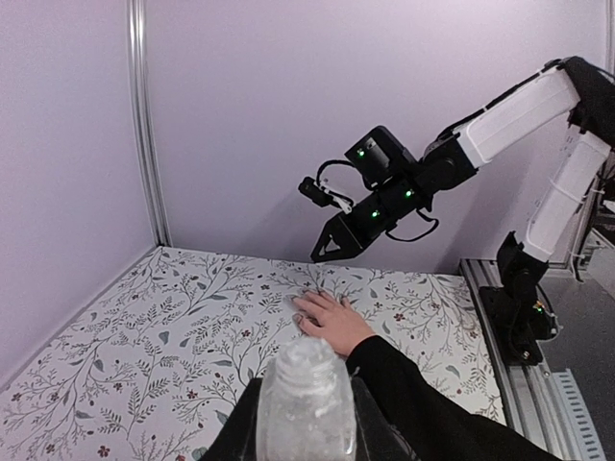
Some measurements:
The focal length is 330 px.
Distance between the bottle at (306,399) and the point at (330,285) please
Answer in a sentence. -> The estimated distance from the point at (330,285) to the bottle at (306,399) is 54.4 centimetres.
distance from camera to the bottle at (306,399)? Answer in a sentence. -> The camera is separated from the bottle at (306,399) by 6.7 centimetres.
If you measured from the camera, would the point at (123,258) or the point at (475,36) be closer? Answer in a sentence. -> Measured from the camera, the closer of the point at (123,258) and the point at (475,36) is the point at (475,36).
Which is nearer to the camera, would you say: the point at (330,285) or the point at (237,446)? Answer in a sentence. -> Comparing how far the point at (330,285) and the point at (237,446) are from the camera, the nearer is the point at (237,446).
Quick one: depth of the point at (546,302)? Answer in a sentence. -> The point at (546,302) sits 48.9 centimetres from the camera.
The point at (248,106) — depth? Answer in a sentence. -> The distance between the lens and the point at (248,106) is 64.1 centimetres.
